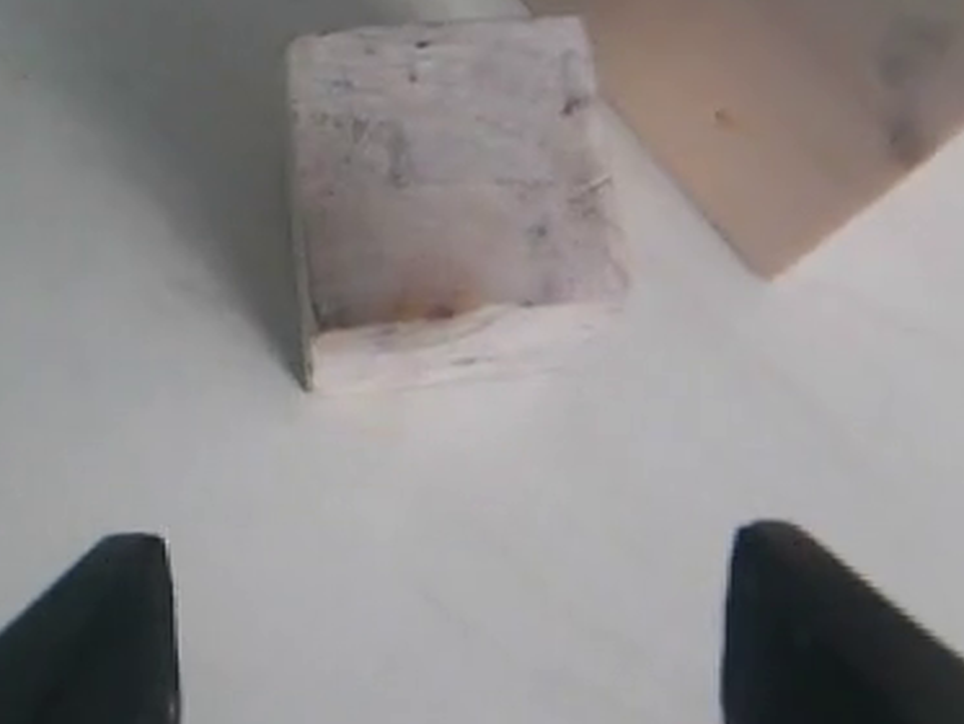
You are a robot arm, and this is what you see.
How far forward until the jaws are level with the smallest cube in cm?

4.7 centimeters

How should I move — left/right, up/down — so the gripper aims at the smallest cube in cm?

right by 0.1 centimeters; up by 2.7 centimeters

